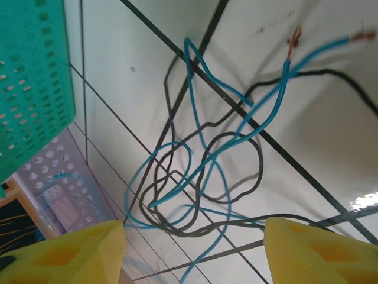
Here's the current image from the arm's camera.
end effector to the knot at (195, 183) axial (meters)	0.075
